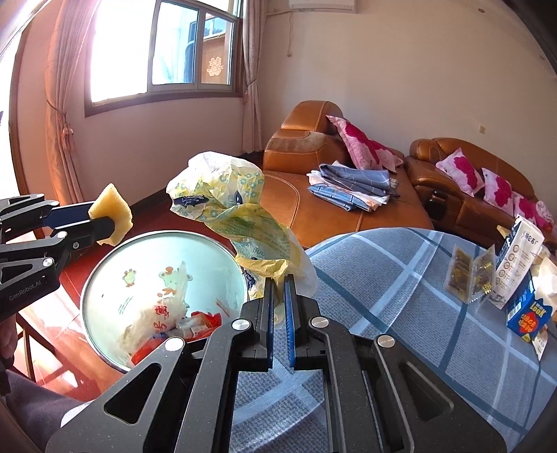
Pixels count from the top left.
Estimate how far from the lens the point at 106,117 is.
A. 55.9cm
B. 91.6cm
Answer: B. 91.6cm
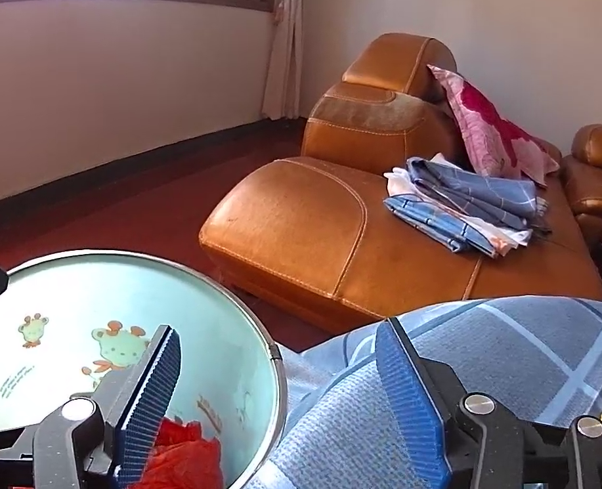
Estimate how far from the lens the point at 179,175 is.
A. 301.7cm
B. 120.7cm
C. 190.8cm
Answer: C. 190.8cm
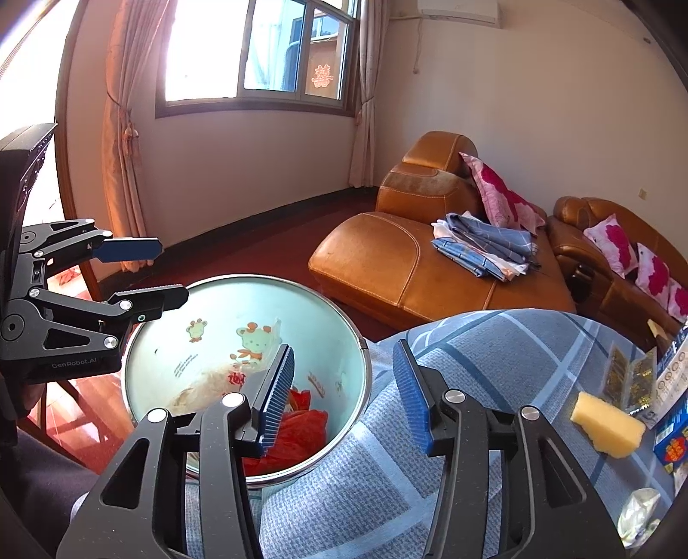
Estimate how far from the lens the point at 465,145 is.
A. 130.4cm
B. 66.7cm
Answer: A. 130.4cm
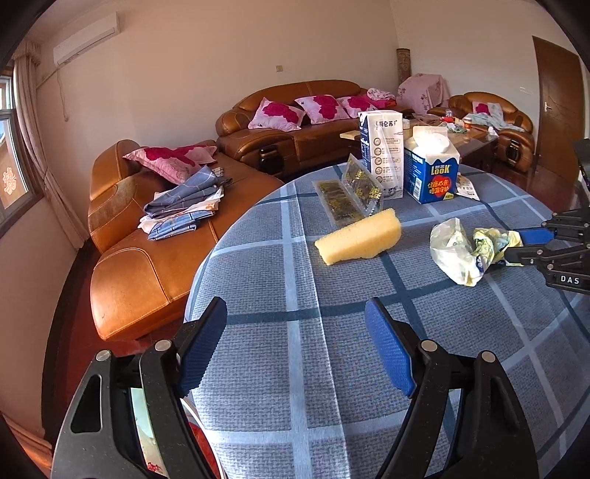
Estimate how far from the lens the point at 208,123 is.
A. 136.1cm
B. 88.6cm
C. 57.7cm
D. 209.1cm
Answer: D. 209.1cm
